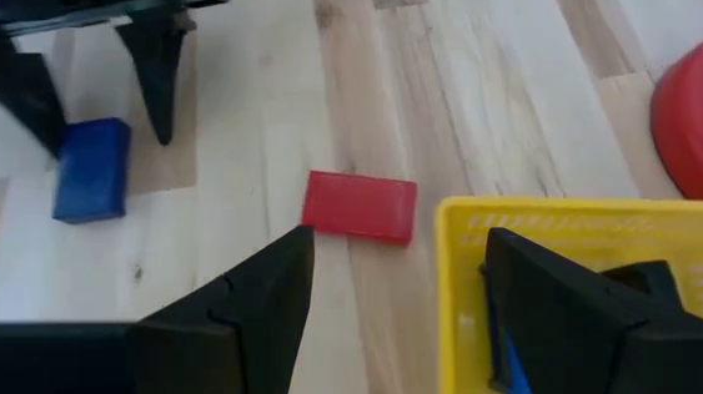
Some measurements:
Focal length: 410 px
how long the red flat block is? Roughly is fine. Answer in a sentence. I'd put the red flat block at 6 centimetres.
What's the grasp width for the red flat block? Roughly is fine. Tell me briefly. Around 4 centimetres, I'd say.
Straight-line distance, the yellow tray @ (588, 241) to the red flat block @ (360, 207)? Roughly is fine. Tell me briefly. Looks like 12 centimetres.
